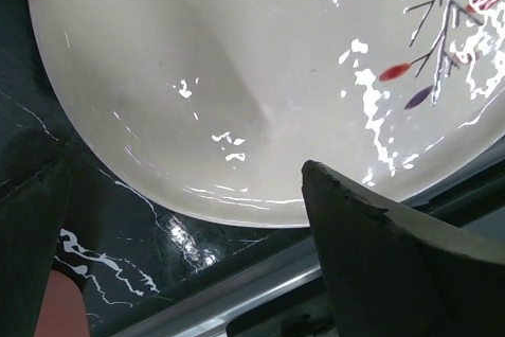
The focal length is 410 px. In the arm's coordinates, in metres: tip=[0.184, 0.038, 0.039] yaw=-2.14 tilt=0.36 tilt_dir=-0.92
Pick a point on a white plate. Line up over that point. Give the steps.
White plate: pixel (220, 23)
Where the gripper would land: (181, 136)
Offset right in the image: about 0.014 m
Offset up in the image: about 0.046 m
Image right, in the arm's axes = (cos(yaw), sin(yaw)) = (cos(-2.14), sin(-2.14)) = (-0.539, -0.842)
Image up, in the arm's axes = (-sin(yaw), cos(yaw)) = (0.842, -0.539)
Move = offset right * image right + offset up * image up = 0.014 * (-0.539, -0.842) + 0.046 * (0.842, -0.539) = (0.031, -0.037) m
Target = tip + move = (0.184, 0.038) + (0.031, -0.037) = (0.215, 0.001) m
Length of the move = sqrt(0.031^2 + (-0.037)^2) = 0.048 m
Already lined up (within 0.02 m)? 0.048 >= 0.02, so no
